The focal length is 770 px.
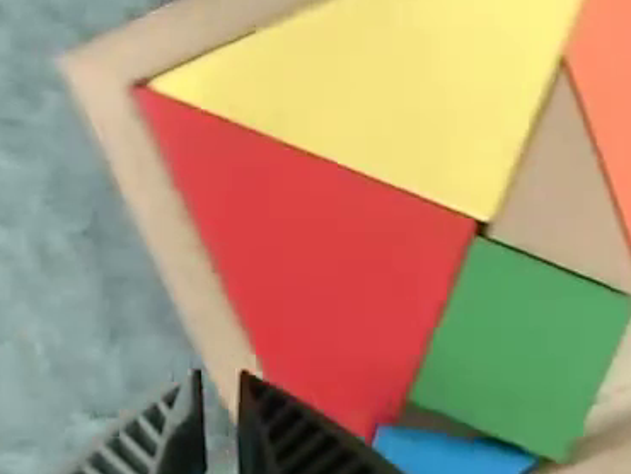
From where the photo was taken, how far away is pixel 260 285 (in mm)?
143

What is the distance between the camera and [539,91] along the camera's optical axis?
143 millimetres

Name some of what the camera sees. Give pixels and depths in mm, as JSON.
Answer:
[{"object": "yellow triangle", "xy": [420, 60], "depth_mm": 141}, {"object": "green square", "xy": [524, 340], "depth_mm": 148}, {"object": "tan triangle", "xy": [565, 191], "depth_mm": 148}, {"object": "red triangle", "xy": [318, 266], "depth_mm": 144}, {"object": "small blue triangle", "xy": [454, 462], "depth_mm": 152}]

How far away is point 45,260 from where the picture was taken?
5.72 inches

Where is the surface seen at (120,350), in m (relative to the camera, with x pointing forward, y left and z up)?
(0.148, 0.038, -0.022)

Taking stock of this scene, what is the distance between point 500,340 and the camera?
0.15 metres

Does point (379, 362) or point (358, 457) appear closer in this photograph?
point (358, 457)

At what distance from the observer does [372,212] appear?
143mm

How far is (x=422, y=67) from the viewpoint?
14.1cm

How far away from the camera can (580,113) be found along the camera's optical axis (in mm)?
146

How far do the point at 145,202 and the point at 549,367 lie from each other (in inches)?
3.23

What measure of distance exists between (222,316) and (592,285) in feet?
0.23

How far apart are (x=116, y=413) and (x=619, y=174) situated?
10.6 centimetres

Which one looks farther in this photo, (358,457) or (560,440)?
(560,440)

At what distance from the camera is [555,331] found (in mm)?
148

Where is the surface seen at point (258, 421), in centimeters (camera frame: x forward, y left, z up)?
(11.1, 0.8, -2.7)

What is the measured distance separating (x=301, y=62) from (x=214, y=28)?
0.64 inches

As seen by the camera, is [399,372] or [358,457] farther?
[399,372]
